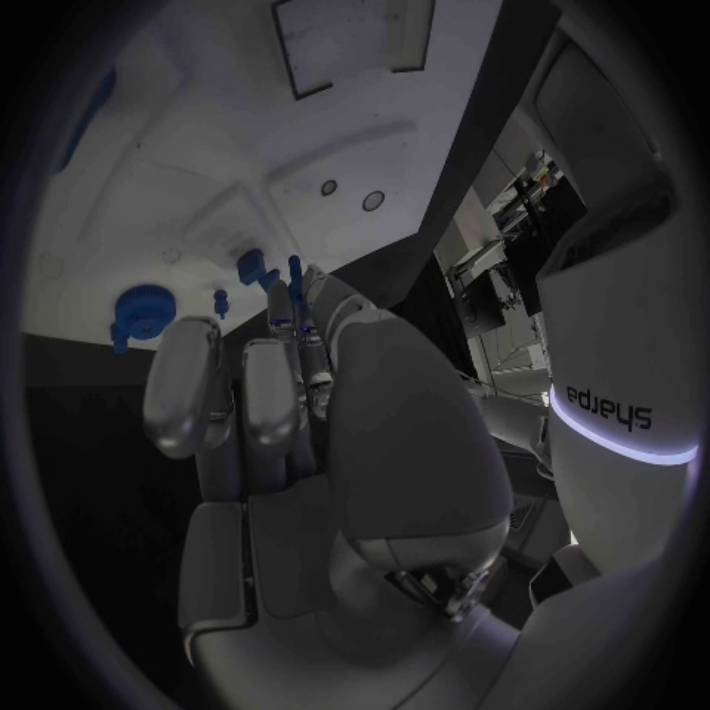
Query: Give me the range from the camera to the surface at [306, 195]. Write numbers in words.
Result: Thirteen centimetres.
Query: need distance the surface at [407, 172] to the surface at [238, 219]
Write numbers in words.
Result: Fourteen centimetres.
Query: Depth order question: does the surface at [420, 315] come after the surface at [392, 240] going away from the camera?
Result: Yes.
Query: The surface at [238, 219] or the surface at [333, 262], which one's closer?
Result: The surface at [238, 219].
